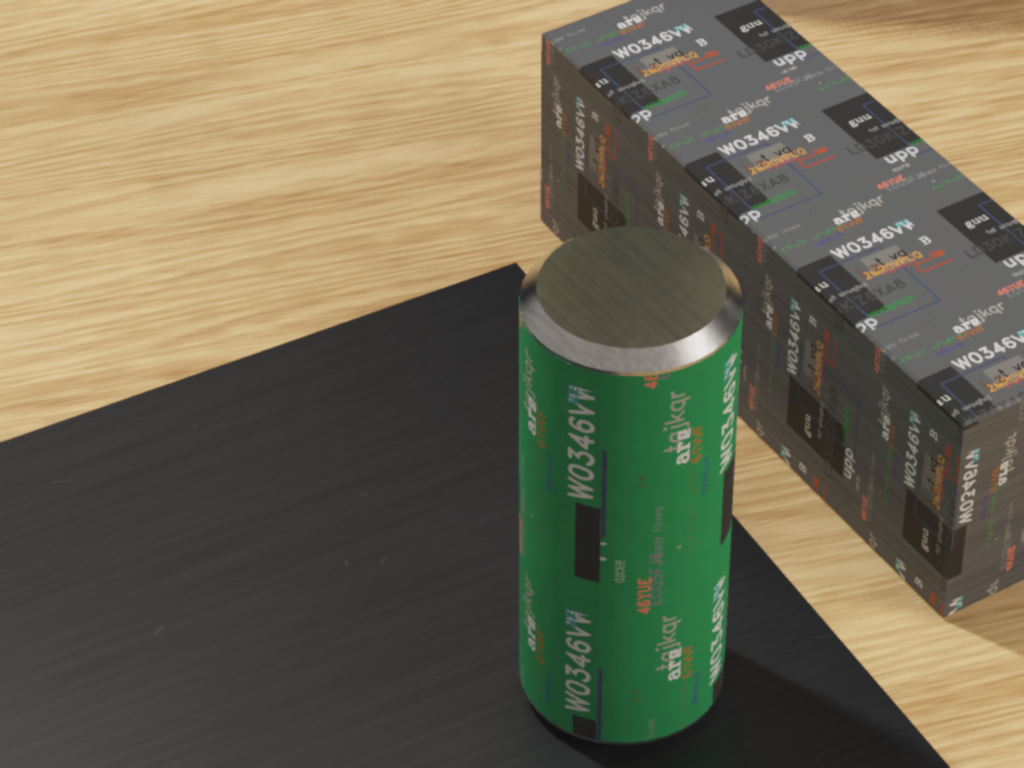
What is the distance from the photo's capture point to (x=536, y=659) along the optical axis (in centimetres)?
91.0

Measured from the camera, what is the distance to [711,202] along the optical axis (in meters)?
0.982

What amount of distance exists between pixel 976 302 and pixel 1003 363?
0.081 feet

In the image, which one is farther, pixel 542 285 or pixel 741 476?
pixel 741 476

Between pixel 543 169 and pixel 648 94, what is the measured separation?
0.210 feet

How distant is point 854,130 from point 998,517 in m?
0.125

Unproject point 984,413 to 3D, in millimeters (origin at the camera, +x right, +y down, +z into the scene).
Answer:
(120, 7, 911)

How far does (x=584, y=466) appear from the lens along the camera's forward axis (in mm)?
853

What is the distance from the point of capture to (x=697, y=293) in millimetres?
846

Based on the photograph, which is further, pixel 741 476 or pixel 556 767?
pixel 741 476

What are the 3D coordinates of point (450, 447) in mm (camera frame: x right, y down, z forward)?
(-17, 18, 1004)

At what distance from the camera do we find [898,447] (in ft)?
3.087

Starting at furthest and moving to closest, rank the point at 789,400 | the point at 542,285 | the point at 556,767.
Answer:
the point at 789,400
the point at 556,767
the point at 542,285

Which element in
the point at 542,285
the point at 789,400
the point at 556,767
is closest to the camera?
the point at 542,285

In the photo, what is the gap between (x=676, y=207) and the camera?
1.001 m

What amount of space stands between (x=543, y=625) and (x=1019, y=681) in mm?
131

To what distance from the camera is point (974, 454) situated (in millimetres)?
918

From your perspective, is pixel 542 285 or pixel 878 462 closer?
pixel 542 285

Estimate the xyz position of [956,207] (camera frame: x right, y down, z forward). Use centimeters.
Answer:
(12.1, -4.8, 97.3)

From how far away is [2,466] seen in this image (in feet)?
3.277

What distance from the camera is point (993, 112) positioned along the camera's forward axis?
3.678 feet

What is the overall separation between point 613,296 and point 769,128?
0.170 metres

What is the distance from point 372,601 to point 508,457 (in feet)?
0.221
